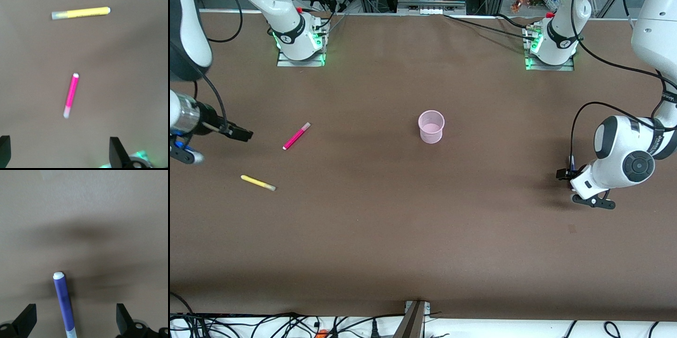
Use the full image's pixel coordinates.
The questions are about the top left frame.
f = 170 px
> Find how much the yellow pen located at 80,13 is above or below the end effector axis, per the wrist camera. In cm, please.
up: 18.1 cm
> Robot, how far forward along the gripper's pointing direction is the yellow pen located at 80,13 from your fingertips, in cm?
24.2 cm
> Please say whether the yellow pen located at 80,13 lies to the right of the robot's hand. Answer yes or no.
yes
